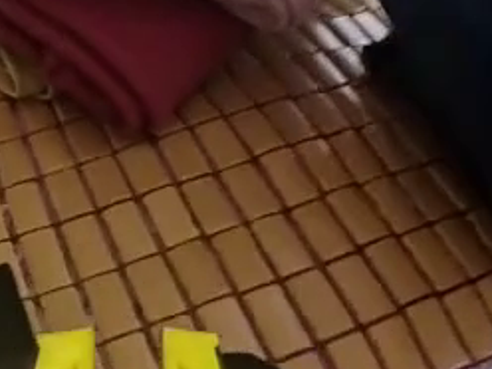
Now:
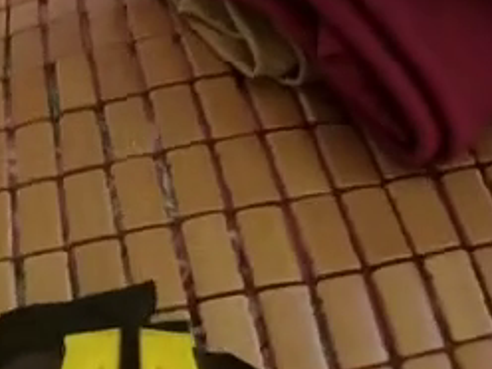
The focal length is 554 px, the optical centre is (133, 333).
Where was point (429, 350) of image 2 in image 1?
[147, 256]
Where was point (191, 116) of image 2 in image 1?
out of view
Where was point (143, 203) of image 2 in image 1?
out of view
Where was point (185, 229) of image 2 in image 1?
out of view
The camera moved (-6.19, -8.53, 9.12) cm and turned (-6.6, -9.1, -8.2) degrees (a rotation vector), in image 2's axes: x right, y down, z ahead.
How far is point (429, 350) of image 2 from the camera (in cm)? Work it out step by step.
Match in image 1: (147, 256)
Lens distortion: too large to triangulate
Depth ≈ 22.4 cm
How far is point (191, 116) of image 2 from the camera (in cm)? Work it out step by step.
Match in image 1: out of view, so can't triangulate
Depth ≈ 29.0 cm
